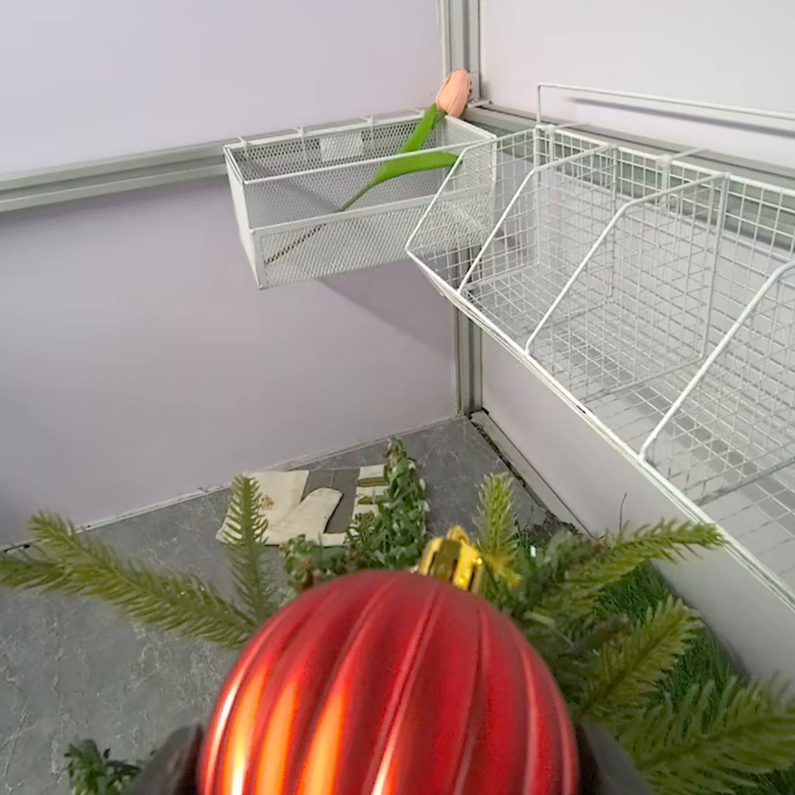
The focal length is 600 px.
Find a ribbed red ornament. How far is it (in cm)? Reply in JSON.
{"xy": [387, 751], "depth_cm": 6.8}
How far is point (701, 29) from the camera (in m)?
0.40
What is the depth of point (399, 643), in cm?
7.6
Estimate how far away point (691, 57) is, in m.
0.41
